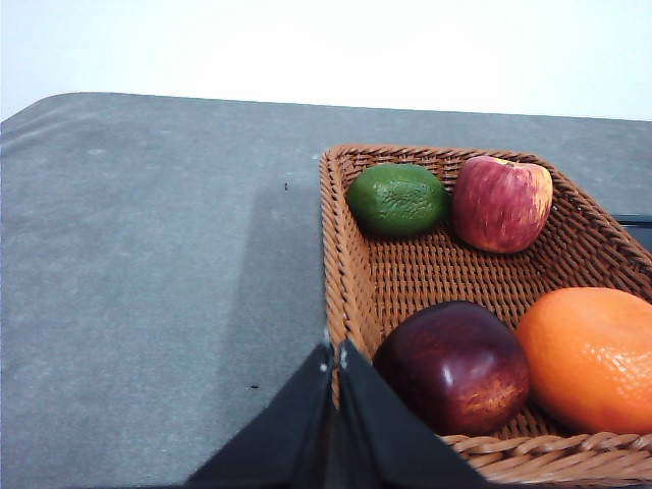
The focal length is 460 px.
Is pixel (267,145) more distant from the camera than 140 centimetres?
nope
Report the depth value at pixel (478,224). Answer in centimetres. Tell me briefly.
Roughly 33.8 centimetres.
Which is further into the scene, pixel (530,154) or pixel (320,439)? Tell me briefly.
It's pixel (530,154).
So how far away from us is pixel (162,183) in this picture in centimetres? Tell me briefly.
It's about 45.3 centimetres away.
